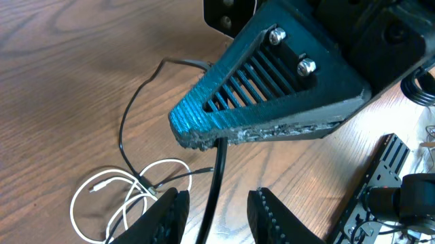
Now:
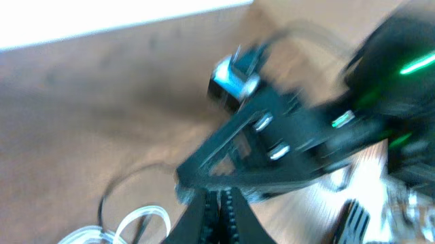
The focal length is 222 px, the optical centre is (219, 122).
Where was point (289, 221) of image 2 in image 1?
[318, 157]
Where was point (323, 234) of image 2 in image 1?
[356, 168]
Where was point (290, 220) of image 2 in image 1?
[320, 156]
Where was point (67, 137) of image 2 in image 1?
[78, 86]
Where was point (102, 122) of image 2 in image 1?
[111, 67]
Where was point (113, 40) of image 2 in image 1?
out of view
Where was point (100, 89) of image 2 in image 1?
[103, 32]
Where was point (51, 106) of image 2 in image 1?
[56, 55]
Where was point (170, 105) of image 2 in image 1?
[181, 43]
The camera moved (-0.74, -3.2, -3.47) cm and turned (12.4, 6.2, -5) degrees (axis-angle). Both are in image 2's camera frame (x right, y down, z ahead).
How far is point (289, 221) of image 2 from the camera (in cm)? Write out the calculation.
Match in image 1: (318, 157)
Lens distortion: small
With the camera's turn undone = (318, 157) rotated by (-12.4, -6.2, 5) degrees = (290, 214)
Shift in y = 214 - 221 = -7 px, too small to triangulate
Estimated depth ~ 49.8 cm
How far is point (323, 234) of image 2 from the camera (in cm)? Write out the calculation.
Match in image 1: (356, 168)
Lens distortion: small
With the camera's turn undone = (356, 168) rotated by (-12.4, -6.2, 5) degrees = (327, 228)
Shift in y = 228 - 234 = -6 px, too small to triangulate
Estimated depth ~ 52.3 cm
